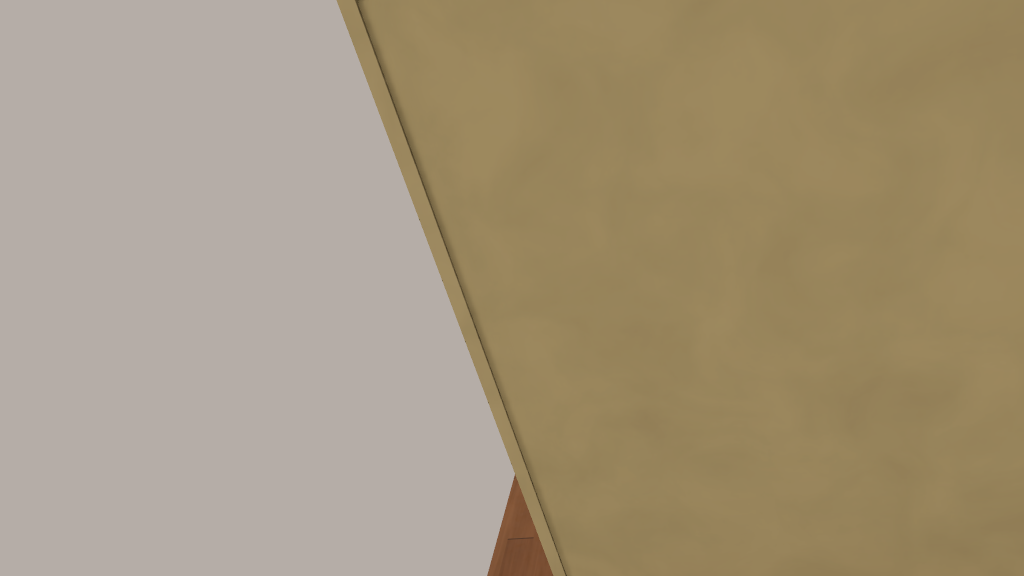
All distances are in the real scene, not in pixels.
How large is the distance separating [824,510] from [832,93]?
4.279ft

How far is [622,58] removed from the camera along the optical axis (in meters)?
1.370

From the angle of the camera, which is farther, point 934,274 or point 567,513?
point 567,513

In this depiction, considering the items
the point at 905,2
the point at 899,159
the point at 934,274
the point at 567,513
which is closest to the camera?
the point at 905,2

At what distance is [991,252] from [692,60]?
2.911 ft

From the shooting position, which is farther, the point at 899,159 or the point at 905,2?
the point at 899,159

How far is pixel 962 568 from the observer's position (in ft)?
5.879

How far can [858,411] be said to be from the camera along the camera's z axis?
64.43 inches

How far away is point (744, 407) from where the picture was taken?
1707 mm

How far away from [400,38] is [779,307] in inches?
49.55

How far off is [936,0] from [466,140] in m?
1.112

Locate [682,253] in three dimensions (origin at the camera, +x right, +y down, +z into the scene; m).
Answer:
(0.473, -0.096, 1.545)

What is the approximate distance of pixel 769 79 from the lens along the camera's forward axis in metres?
1.325

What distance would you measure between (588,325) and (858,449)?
0.899 meters

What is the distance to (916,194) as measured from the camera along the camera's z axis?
1.365m

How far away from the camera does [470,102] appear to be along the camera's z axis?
4.884 ft

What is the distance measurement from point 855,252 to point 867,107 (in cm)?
36.6

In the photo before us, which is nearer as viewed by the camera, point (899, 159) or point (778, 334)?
point (899, 159)

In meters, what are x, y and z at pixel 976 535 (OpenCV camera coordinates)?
(1.443, 0.769, 1.731)

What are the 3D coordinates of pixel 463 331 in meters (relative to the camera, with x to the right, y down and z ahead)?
(-0.155, 0.139, 1.785)

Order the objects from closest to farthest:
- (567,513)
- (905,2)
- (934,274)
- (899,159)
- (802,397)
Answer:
(905,2)
(899,159)
(934,274)
(802,397)
(567,513)

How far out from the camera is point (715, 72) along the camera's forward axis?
1342 mm

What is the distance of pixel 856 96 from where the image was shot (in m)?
1.304
